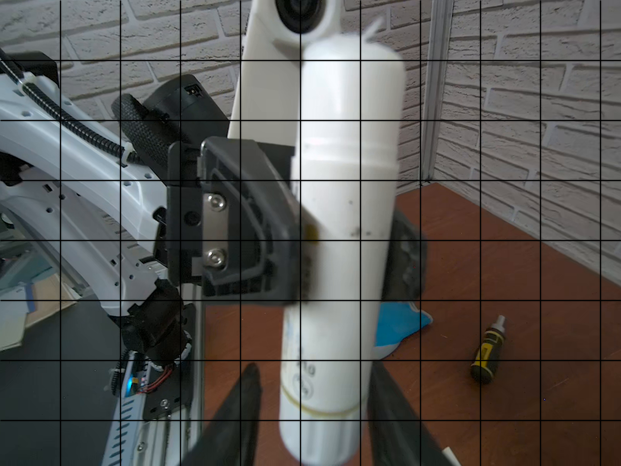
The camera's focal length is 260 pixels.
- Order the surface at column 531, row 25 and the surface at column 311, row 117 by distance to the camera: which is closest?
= surface at column 311, row 117
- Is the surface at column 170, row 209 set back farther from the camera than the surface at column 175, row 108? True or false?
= false
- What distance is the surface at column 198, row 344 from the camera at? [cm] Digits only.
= 48.6
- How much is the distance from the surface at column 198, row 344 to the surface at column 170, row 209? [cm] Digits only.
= 44.4
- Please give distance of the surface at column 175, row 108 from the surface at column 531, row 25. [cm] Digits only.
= 65.9
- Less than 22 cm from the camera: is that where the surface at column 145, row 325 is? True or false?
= false
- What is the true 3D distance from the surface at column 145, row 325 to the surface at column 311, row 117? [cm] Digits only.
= 43.3
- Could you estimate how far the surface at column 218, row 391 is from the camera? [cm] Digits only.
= 41.7
